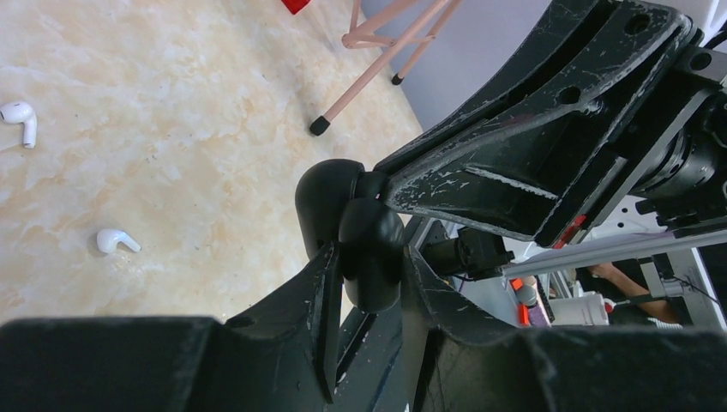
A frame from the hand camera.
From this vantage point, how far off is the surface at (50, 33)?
11.4 in.
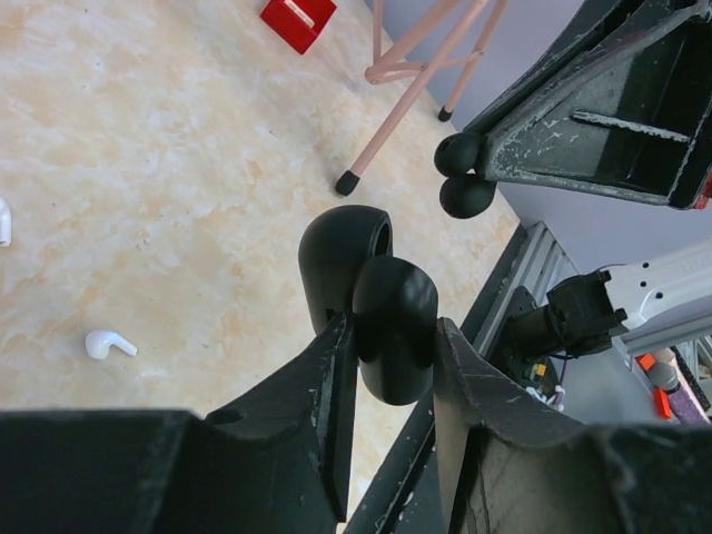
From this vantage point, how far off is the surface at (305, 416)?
3.0 in.
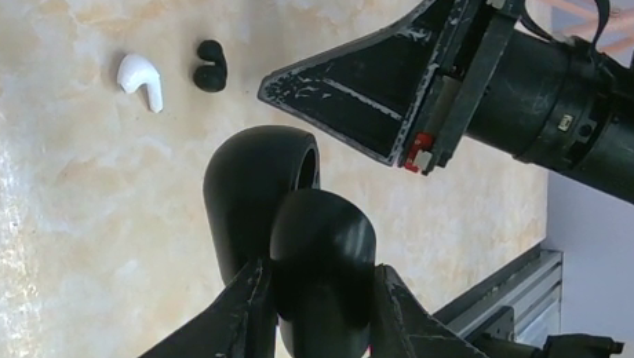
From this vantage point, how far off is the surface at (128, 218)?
11.4 in.
